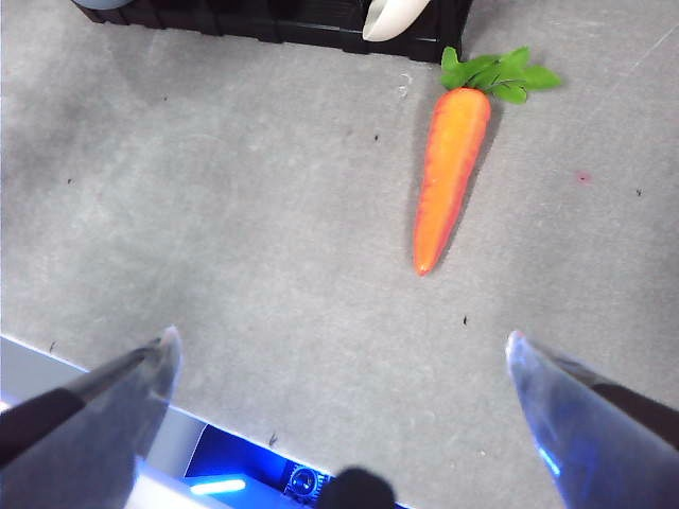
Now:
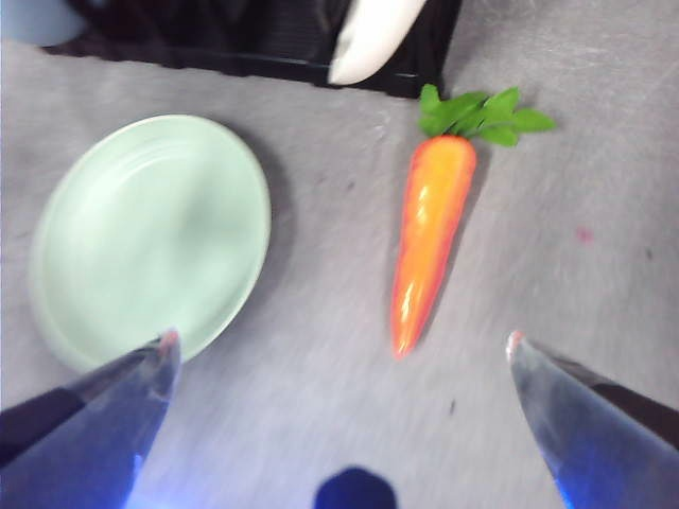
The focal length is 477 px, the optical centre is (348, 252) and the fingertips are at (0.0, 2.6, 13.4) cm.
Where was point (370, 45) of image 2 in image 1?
[402, 5]
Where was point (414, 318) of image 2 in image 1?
[433, 245]
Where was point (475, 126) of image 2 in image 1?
[490, 82]
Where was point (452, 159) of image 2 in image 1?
[470, 107]
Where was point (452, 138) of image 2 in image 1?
[470, 89]
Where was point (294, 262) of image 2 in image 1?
[324, 202]
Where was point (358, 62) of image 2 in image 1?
[389, 20]
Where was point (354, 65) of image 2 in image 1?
[386, 23]
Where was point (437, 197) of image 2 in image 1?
[456, 140]
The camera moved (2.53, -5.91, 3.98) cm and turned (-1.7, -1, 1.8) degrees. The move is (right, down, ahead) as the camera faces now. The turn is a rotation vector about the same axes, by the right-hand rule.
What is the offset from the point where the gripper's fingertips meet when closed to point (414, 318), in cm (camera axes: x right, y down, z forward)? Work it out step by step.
In image 1: (433, 245)
Lens distortion: small
With the camera's turn undone = (433, 245) rotated by (1.7, 1, -1.8) degrees = (441, 228)
Shift in y = 228 − 318 = -90 px
Pixels from centre = 228 − 252 = -24 px
Depth = (focal length × move down − pixels from centre × move ahead) / shift = (477 × (-5.91) − (-24) × 3.98) / (-90) = (-2819.07 − (-95.52)) / (-90) = -2723.55 / (-90) = 30.3 cm
Right of the camera = (x − centre x) × depth / focal length = (414 − 348) × 30.3 / 477 = 4.2 cm
Down from the camera = (y − centre y) × depth / focal length = (318 − 252) × 30.3 / 477 = 4.2 cm
From the fingertips = (right, down, depth) − fingertips = (4.2, 4.2, 30.3) − (0.0, 2.6, 13.4) = (4.2, 1.6, 16.9) cm
Between the fingers? no
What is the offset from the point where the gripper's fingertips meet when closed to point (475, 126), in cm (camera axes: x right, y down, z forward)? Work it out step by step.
In image 1: (490, 82)
Lens distortion: small
With the camera's turn undone = (490, 82) rotated by (1.7, 1, -1.8) degrees = (495, 60)
Shift in y = 60 − 126 = -66 px
Pixels from centre = 60 − 252 = -192 px
Depth = (focal length × move down − pixels from centre × move ahead) / shift = (477 × (-5.91) − (-192) × 3.98) / (-66) = (-2819.07 − (-764.16)) / (-66) = -2054.91 / (-66) = 31.1 cm
Right of the camera = (x − centre x) × depth / focal length = (475 − 348) × 31.1 / 477 = 8.3 cm
Down from the camera = (y − centre y) × depth / focal length = (126 − 252) × 31.1 / 477 = -8.2 cm
From the fingertips = (right, down, depth) − fingertips = (8.3, -8.2, 31.1) − (0.0, 2.6, 13.4) = (8.3, -10.8, 17.7) cm
Between the fingers? no
